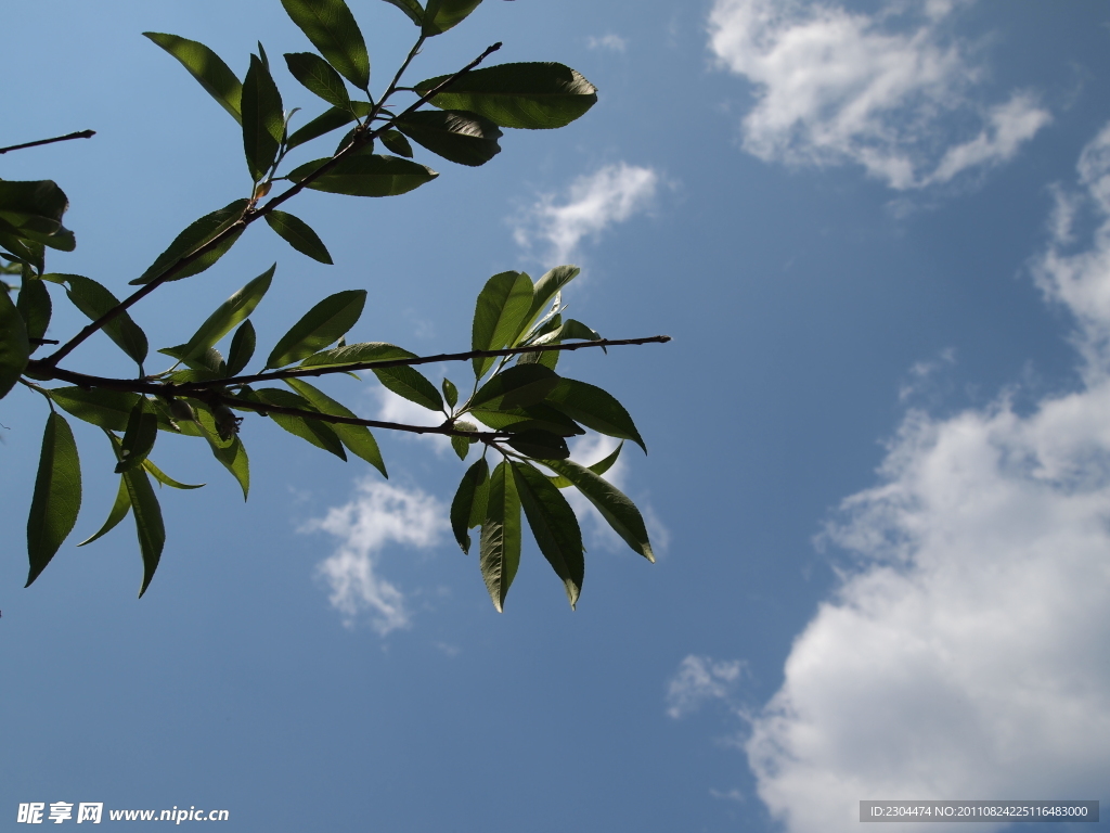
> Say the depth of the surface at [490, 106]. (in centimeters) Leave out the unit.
52.4
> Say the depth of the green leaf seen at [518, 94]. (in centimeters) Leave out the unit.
51.9
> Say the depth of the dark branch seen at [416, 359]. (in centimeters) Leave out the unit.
42.3
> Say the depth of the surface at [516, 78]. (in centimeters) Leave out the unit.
51.6
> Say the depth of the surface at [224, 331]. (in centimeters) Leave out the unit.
48.7
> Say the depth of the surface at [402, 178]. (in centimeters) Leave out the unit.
50.5
